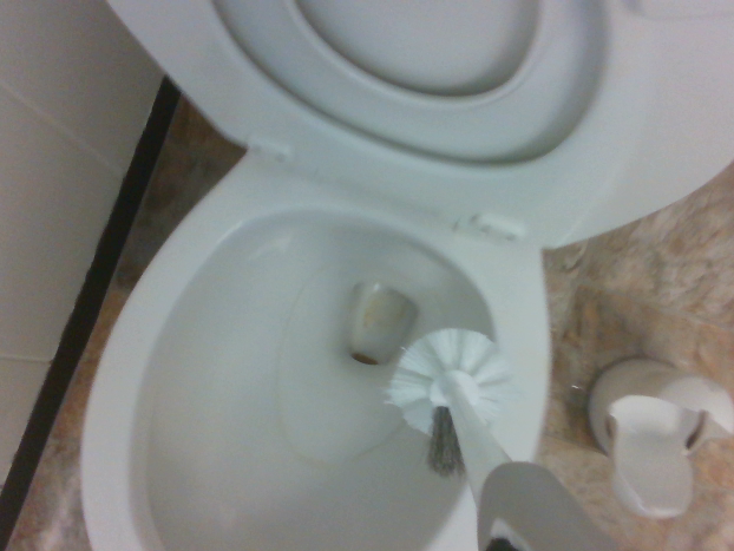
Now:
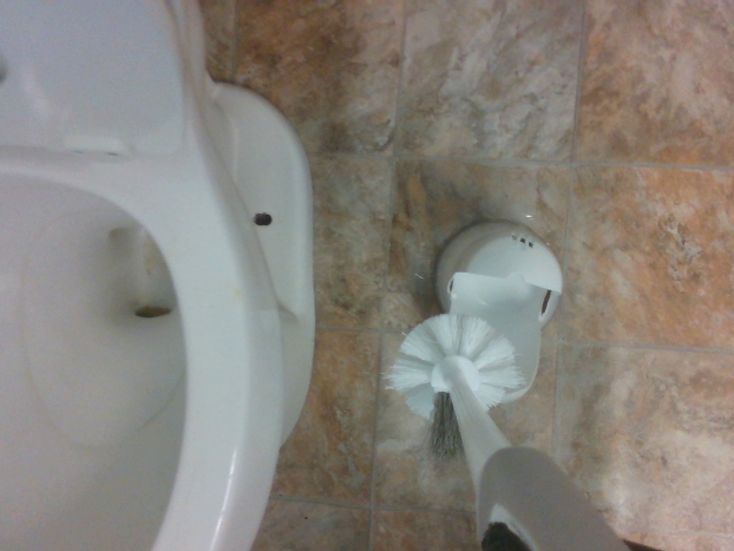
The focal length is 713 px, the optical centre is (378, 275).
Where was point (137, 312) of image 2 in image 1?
[352, 355]
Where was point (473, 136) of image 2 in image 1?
[651, 282]
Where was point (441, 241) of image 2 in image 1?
[602, 362]
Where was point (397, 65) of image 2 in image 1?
hidden
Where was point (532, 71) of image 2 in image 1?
[713, 240]
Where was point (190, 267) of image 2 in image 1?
[513, 338]
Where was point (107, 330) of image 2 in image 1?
[332, 362]
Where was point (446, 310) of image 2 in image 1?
[594, 426]
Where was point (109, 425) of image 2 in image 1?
[326, 443]
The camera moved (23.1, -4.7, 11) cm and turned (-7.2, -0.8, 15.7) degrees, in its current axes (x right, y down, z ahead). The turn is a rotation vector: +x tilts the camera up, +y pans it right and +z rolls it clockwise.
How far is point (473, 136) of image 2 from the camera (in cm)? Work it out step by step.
In image 1: (651, 282)
Lens distortion: small
Without the rotation = (651, 282) rotated by (7.2, 0.8, -15.7) degrees = (645, 116)
Shift in x = 645 − 473 = 172 px
Pixels from centre = 645 − 378 = 267 px
Depth = (focal length × move right − pixels from centre × move ahead) ÷ shift = (713 × 23.1 − 267 × 11) ÷ 172 = (16470.3 − 2937) ÷ 172 = 13533.3 ÷ 172 = 78.7 cm
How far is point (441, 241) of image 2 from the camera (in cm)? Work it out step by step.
In image 1: (602, 362)
Lens distortion: small
Without the rotation = (602, 362) rotated by (7.2, 0.8, -15.7) degrees = (615, 208)
Shift in x = 615 − 441 = 174 px
Pixels from centre = 615 − 378 = 237 px
Depth = (focal length × move right − pixels from centre × move ahead) ÷ shift = (713 × 23.1 − 237 × 11) ÷ 174 = (16470.3 − 2607) ÷ 174 = 13863.3 ÷ 174 = 79.7 cm
